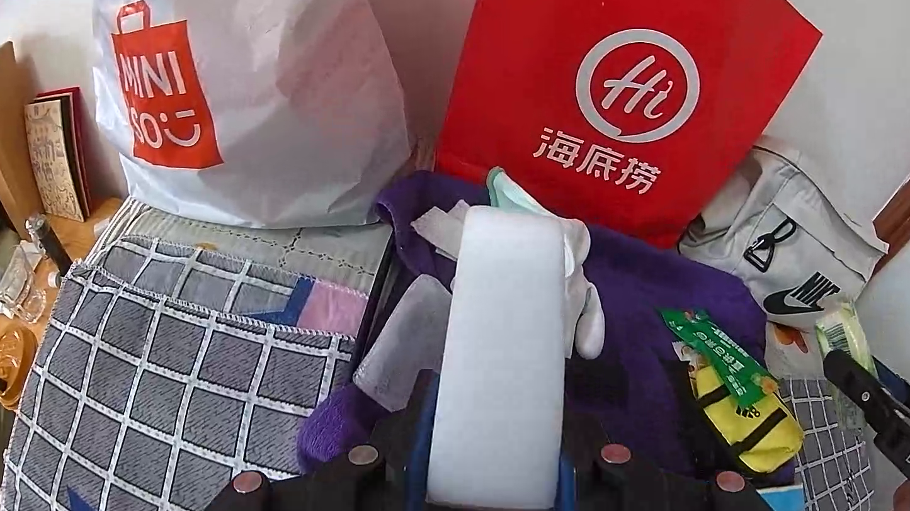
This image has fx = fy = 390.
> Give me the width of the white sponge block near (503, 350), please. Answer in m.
Somewhere near 0.029 m.
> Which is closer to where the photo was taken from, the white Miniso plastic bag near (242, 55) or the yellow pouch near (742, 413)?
The white Miniso plastic bag, by the look of it.
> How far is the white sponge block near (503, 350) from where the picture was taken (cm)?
It's about 9.0 cm away.
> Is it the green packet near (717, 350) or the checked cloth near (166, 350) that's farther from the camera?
The green packet lies farther out.
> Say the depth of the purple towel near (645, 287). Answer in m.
0.322 m, roughly.
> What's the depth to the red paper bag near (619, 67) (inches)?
The camera is 8.0 in from the red paper bag near (619, 67).
